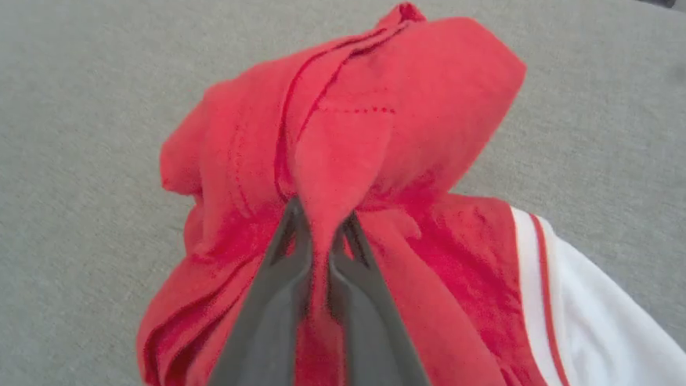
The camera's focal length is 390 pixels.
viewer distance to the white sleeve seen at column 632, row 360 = 18 cm.
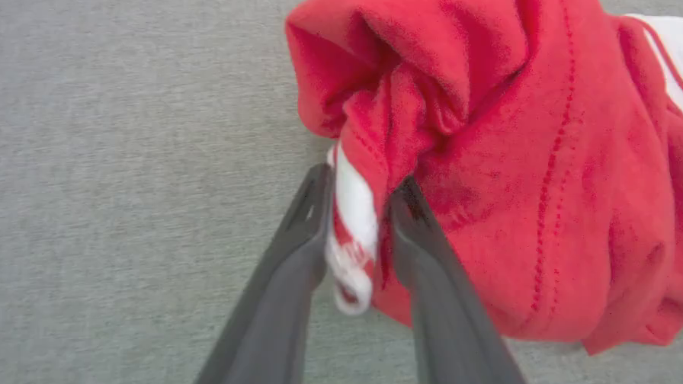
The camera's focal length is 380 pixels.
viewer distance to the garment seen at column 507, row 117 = 9 cm.
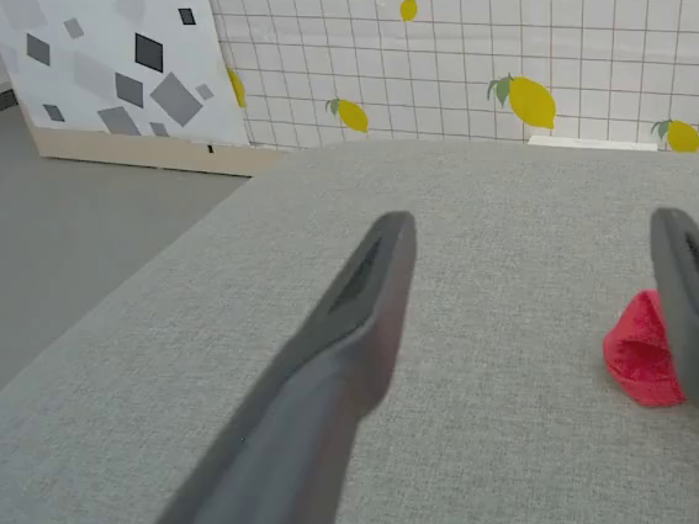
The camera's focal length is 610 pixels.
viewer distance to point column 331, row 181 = 49 cm.
